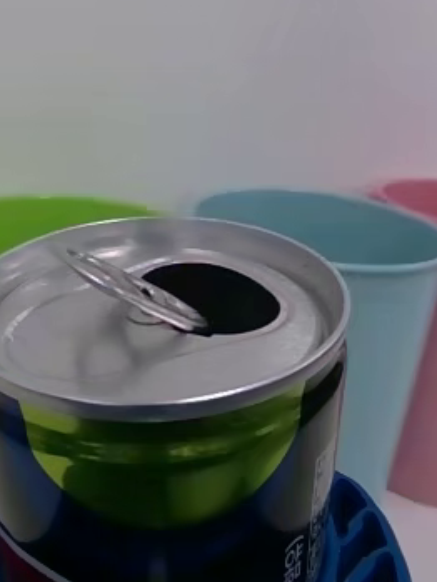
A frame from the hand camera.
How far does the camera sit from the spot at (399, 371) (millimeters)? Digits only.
393

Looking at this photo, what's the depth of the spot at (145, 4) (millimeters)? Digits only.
408

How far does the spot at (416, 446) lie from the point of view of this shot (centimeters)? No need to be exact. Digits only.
51

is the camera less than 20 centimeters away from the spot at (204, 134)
no

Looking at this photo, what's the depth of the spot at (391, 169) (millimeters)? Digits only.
554

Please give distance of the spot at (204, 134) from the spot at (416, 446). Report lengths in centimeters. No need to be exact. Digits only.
28

